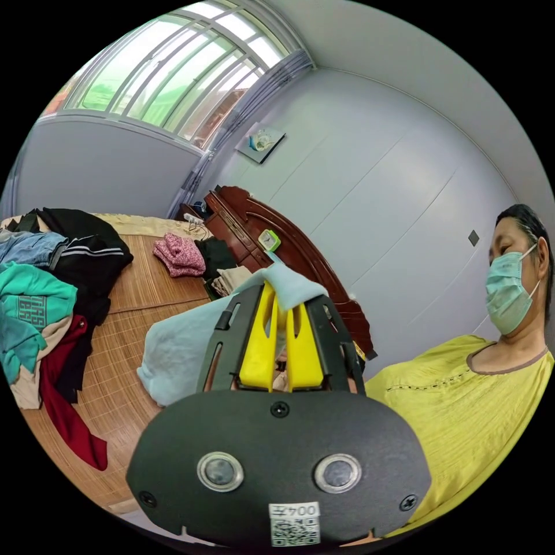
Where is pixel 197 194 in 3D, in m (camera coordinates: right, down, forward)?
(-1.352, -1.457, 2.266)

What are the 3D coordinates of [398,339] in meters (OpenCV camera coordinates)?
(1.132, 0.533, 1.239)

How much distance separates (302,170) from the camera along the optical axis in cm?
154.6

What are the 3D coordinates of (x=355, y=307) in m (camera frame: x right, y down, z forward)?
(0.639, 0.209, 1.259)

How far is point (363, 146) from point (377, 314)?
1701 millimetres

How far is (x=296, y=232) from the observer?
1469 mm

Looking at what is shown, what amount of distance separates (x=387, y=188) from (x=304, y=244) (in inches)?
38.19

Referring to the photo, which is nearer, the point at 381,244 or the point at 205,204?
the point at 381,244

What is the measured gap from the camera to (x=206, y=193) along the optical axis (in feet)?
7.499

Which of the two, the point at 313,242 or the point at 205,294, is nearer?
the point at 205,294

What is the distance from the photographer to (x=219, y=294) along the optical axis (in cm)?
100.5

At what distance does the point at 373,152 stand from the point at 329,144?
0.488 meters

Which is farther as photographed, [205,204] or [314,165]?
[205,204]

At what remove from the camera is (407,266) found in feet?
3.827

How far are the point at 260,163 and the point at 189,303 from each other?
1.939 m

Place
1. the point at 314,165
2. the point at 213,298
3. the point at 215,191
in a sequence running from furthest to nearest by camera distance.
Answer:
the point at 215,191, the point at 314,165, the point at 213,298

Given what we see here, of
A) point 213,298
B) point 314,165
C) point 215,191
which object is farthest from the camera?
point 215,191

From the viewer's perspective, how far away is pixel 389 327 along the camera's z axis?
1.281 metres

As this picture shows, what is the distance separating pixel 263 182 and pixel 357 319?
1.862 metres

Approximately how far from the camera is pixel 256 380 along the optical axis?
0.203 ft

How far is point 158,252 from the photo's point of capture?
94.4cm

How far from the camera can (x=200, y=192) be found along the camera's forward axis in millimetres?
2288

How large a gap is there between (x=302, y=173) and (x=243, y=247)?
3.456ft
